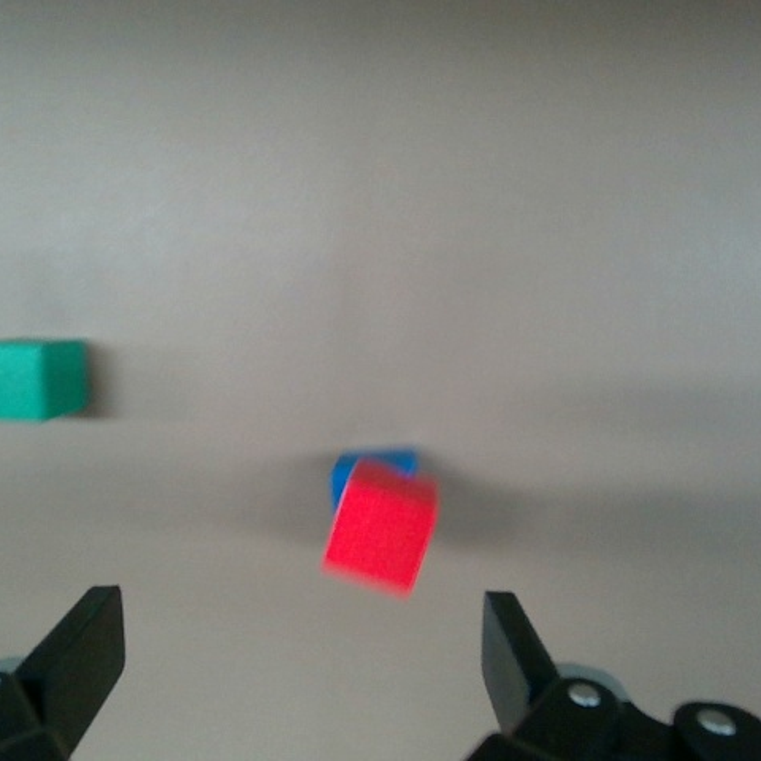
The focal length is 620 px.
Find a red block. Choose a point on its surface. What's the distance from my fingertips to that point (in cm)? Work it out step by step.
Where the fingertips would meet: at (309, 606), depth ≈ 16.4 cm
Red block: at (381, 525), depth ≈ 31.7 cm
Forward = object depth - fingertip depth = 31.7 - 16.4 = 15.3 cm
Right of the fingertips ≈ 2.7 cm
Down from the fingertips ≈ 1.4 cm
Total distance = √(forward² + right² + down²) = √(15.3² + 2.7² + 1.4²) = 15.6 cm
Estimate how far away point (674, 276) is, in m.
0.38
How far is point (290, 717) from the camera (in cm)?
44.6
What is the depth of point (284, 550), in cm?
43.0
